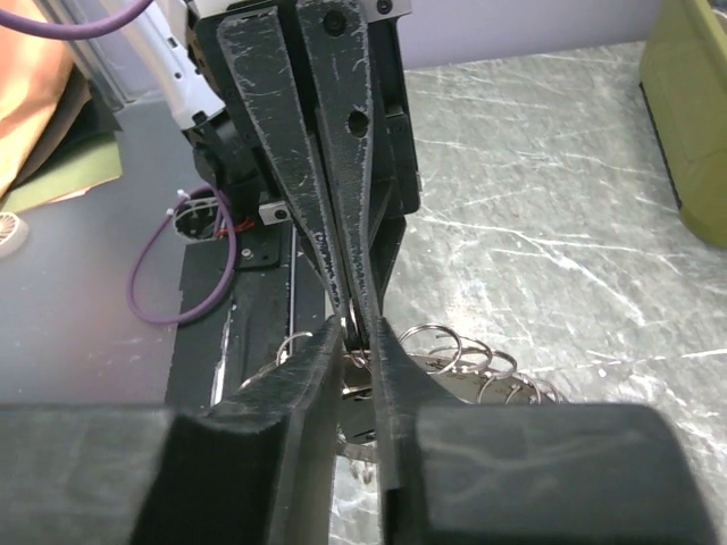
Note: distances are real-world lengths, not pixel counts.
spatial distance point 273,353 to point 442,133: 37.1 centimeters
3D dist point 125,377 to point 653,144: 66.9 centimeters
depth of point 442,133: 60.9 centimeters
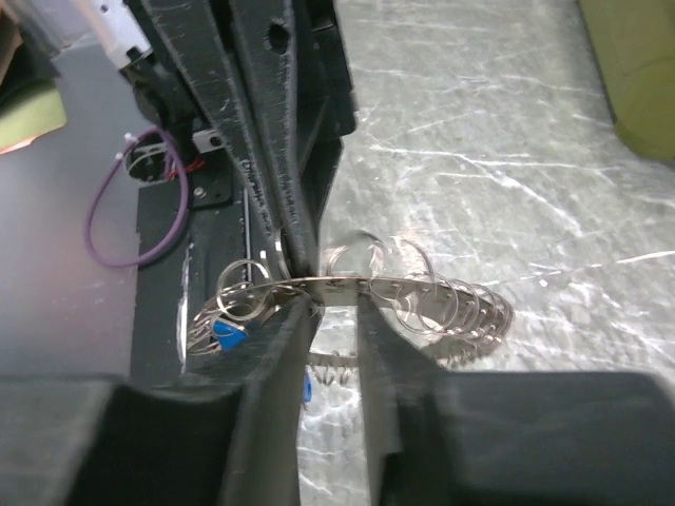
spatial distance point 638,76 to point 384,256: 31.0 centimeters
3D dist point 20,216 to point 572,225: 63.8 centimeters
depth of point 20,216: 50.2 centimeters
